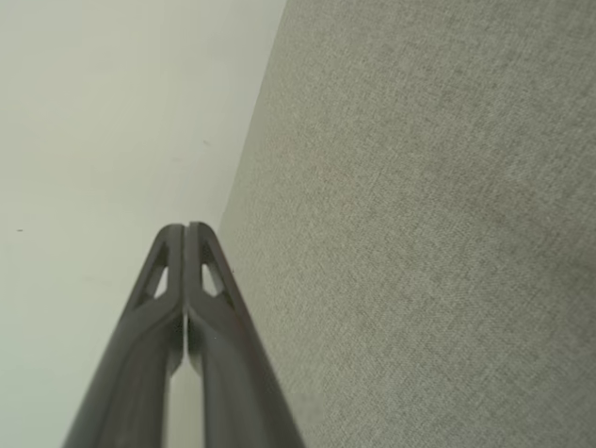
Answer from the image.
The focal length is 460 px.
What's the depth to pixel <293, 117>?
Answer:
36.9cm.
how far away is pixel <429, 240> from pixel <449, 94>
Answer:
6.1cm.
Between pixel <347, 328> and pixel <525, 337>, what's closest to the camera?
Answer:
Pixel <525, 337>.
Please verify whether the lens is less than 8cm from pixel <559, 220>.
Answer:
No.
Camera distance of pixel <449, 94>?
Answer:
20.7cm.
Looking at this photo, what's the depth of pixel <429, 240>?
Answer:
20.3cm.
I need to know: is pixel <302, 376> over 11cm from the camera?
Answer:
Yes.
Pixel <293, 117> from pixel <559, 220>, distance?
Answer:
24.0cm.
